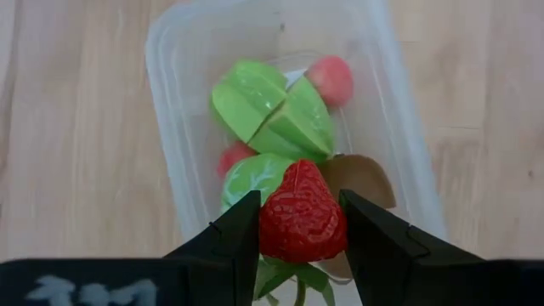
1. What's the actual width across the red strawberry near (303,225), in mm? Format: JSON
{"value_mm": 26}
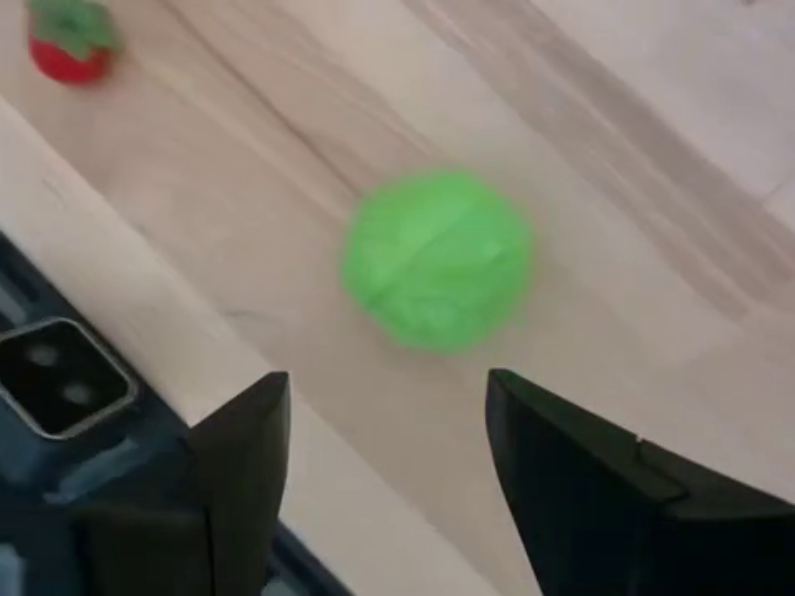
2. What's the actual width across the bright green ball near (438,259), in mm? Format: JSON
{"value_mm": 47}
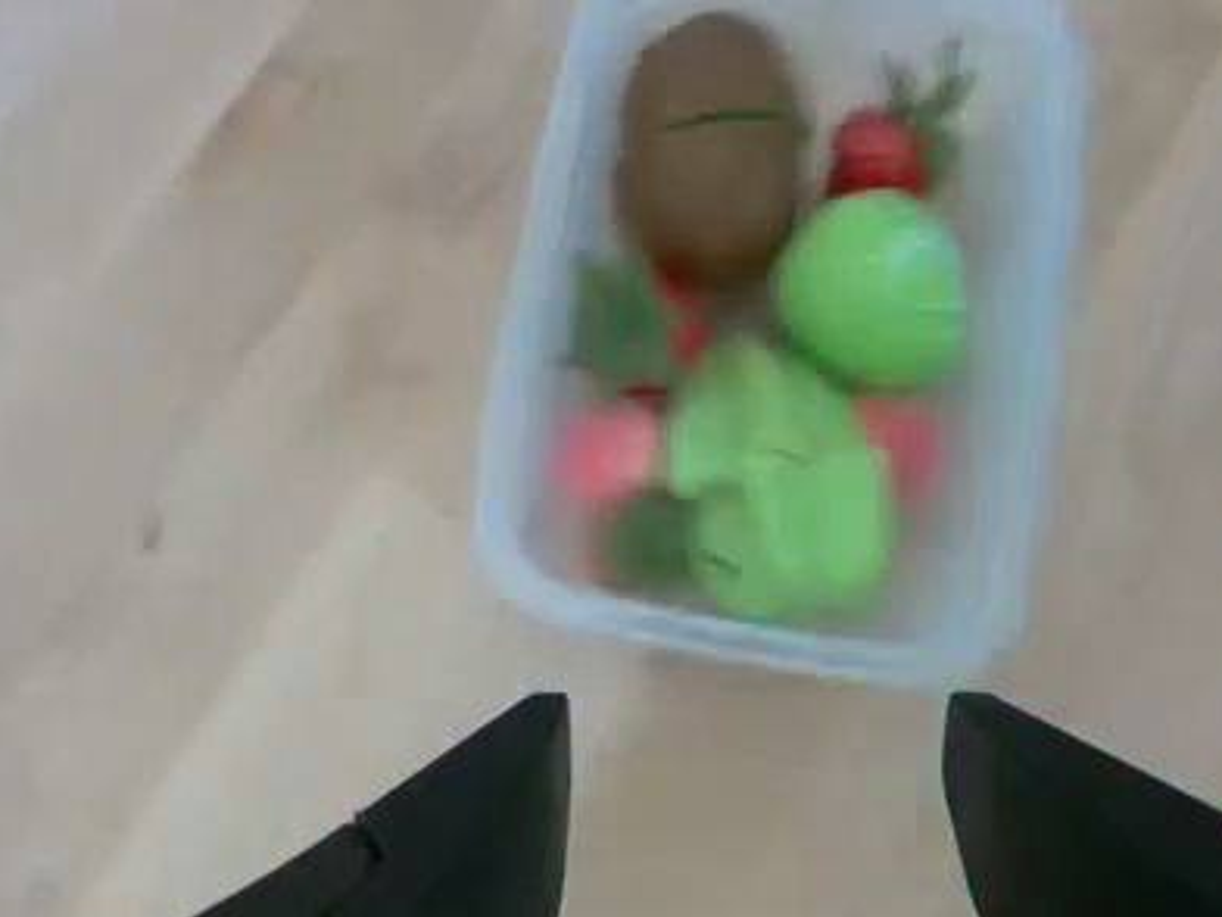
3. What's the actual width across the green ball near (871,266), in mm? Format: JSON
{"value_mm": 43}
